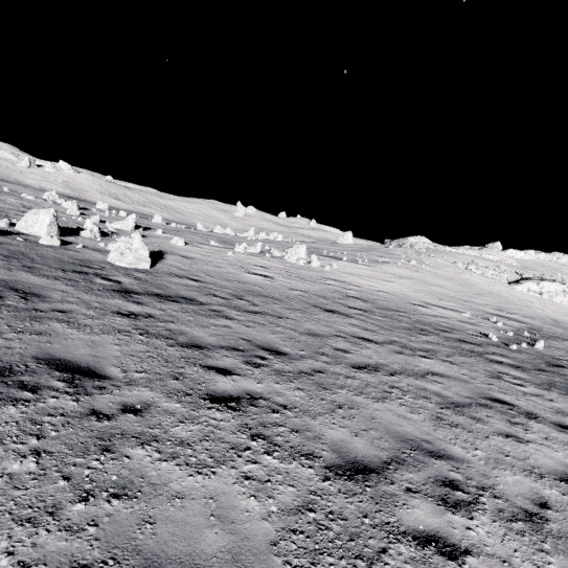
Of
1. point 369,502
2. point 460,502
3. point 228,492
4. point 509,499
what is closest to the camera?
point 228,492

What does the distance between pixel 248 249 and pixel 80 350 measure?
22422 mm

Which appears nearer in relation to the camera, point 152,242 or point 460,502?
point 460,502

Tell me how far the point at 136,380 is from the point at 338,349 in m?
5.60

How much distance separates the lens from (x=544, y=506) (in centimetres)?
471

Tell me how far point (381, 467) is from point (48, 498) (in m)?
3.87

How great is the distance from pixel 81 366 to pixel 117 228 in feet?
75.2

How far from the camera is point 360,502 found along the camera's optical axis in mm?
3908

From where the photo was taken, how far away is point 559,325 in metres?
26.7

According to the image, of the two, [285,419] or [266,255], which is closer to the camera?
[285,419]

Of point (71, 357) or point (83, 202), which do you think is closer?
point (71, 357)

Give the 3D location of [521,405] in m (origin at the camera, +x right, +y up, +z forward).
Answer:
(5.97, -3.06, 8.48)

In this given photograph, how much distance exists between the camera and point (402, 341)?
11931 millimetres

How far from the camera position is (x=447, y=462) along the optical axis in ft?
17.0

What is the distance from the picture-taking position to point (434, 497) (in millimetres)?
4323

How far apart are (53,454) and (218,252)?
21202mm

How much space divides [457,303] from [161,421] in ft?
79.9

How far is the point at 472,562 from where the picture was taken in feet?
11.4

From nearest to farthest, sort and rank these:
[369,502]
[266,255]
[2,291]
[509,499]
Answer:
[369,502], [509,499], [2,291], [266,255]

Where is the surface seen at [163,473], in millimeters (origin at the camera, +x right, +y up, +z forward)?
(-1286, -2026, 3600)

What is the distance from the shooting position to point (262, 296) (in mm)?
13785

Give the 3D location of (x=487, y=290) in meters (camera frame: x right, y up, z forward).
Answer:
(21.96, -0.70, 36.15)

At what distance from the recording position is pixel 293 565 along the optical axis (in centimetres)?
296
